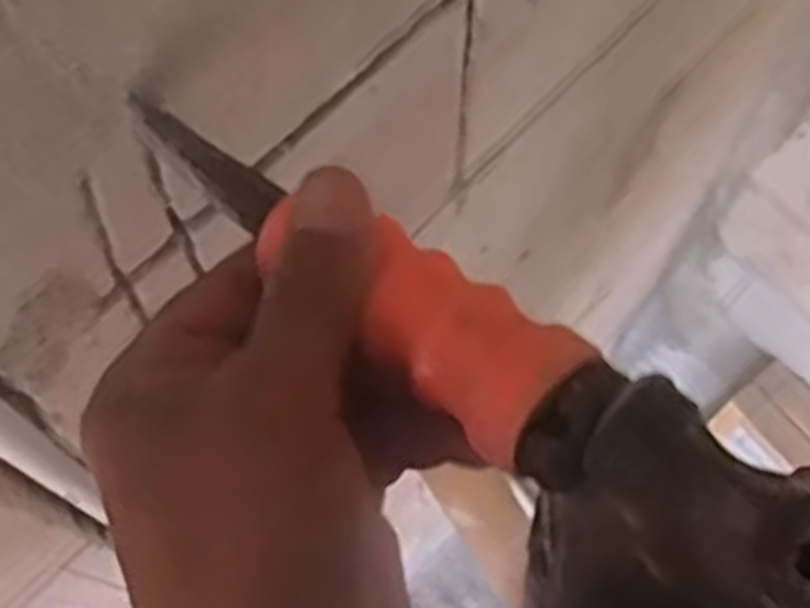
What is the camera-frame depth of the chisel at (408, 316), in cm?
27.6
